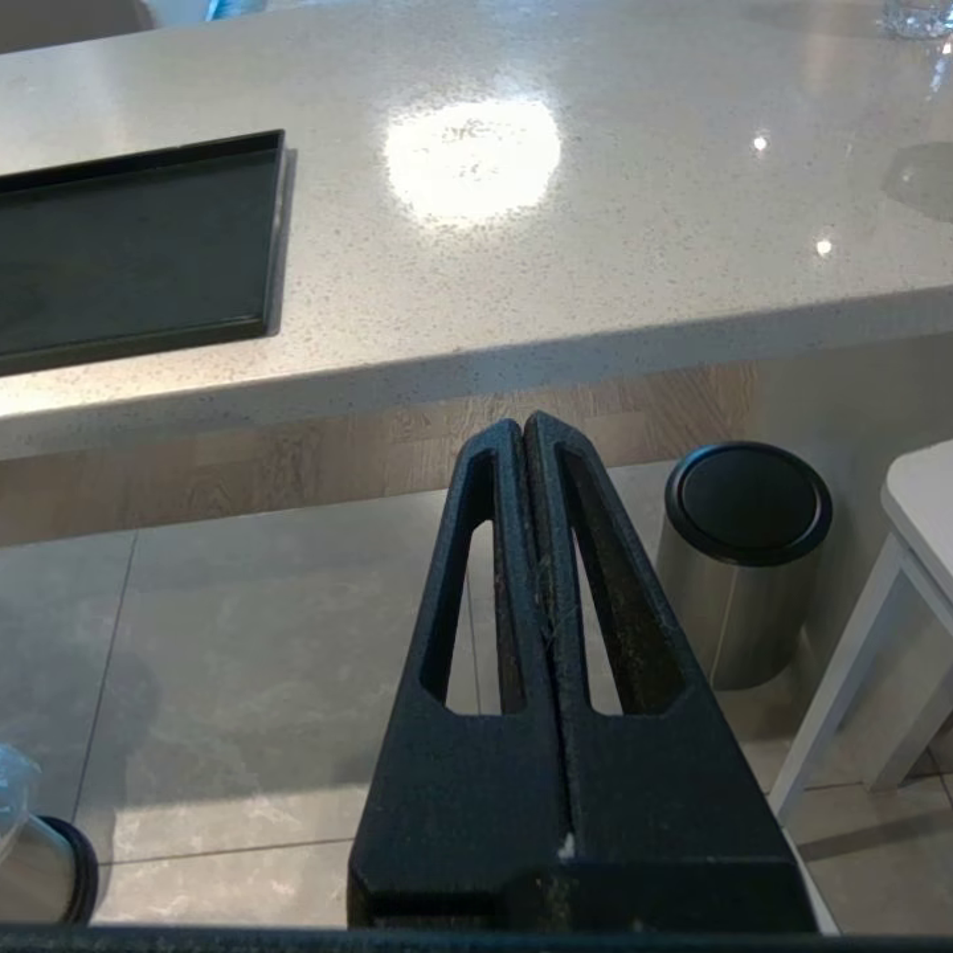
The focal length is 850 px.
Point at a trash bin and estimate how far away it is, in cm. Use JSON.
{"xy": [749, 511], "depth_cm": 104.9}
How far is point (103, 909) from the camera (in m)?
1.118
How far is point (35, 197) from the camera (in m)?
0.684
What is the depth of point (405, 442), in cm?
159.7
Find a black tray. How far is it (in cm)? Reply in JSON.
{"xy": [97, 260], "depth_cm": 61.4}
